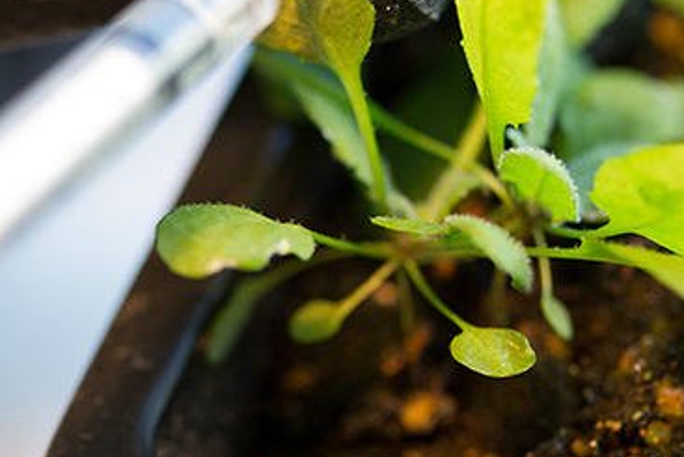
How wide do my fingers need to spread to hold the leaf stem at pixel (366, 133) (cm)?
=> 0.1 centimeters
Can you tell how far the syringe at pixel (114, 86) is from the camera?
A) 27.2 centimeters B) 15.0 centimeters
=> B
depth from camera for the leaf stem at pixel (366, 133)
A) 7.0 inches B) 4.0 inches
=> A
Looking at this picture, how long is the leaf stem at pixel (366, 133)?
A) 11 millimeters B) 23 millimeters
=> A
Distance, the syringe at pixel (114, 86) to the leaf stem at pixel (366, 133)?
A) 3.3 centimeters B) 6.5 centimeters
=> A
